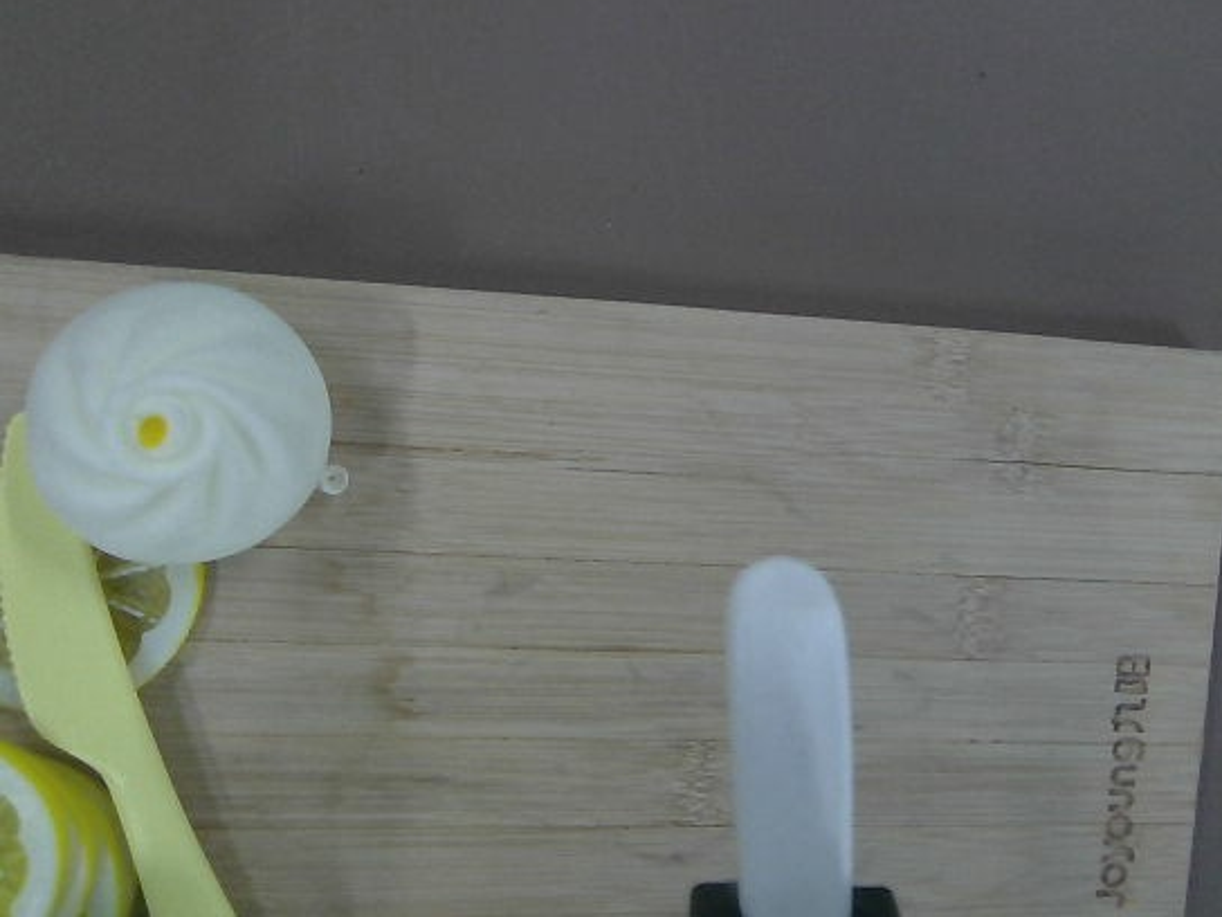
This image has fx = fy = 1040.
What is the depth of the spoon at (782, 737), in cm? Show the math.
True span ≈ 1.7 cm
Opposite edges: (731, 739), (853, 735)
Span in pixels = √((853 − 731)² + (739 − 735)²) = 122 px
Distance from the camera = focal length × true span / span in pixels = 1040 × 1.7 / 122 = 14.5 cm
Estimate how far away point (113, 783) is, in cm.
23.1
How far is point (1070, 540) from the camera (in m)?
0.279
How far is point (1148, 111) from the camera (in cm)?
29.3
